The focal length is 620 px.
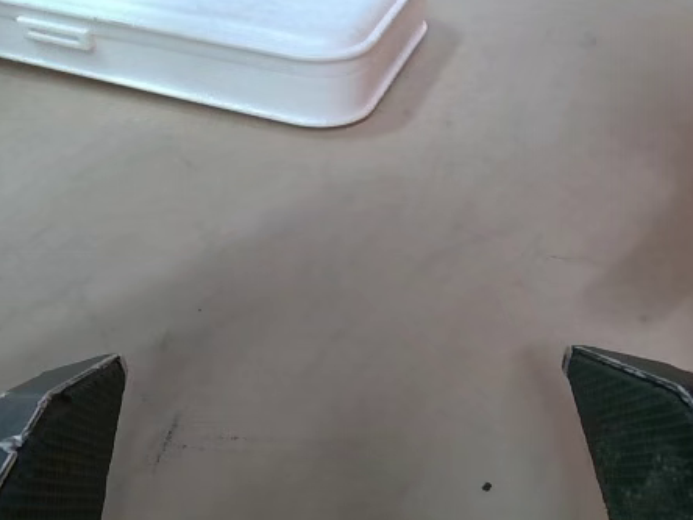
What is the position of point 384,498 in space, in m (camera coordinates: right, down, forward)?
(0.006, 0.039, 0.098)

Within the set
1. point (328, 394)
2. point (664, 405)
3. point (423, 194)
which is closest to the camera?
point (664, 405)

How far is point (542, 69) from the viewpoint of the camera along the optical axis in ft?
0.68

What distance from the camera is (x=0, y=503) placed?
0.06m

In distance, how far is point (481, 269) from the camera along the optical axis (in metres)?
0.14

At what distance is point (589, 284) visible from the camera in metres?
0.13

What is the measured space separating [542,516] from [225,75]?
13.9cm

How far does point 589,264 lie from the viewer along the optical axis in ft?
0.46

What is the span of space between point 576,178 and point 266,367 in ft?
0.31

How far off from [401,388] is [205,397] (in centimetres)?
3.6

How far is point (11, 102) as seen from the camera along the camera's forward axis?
0.19 meters

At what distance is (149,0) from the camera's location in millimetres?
173

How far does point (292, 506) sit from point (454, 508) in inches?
1.02

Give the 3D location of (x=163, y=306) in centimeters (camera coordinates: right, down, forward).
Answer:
(-3.9, 1.0, 12.7)

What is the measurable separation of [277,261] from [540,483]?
70 millimetres

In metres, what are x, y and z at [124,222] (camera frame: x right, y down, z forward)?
(-0.054, -0.009, 0.147)

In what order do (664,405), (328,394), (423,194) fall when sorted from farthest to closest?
(423,194) → (328,394) → (664,405)

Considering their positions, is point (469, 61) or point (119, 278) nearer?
point (119, 278)

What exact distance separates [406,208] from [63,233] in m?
0.08

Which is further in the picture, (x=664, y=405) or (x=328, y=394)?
(x=328, y=394)

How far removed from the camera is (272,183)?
0.16 m

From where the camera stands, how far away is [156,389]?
0.366 feet

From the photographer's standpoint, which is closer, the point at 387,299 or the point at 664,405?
the point at 664,405
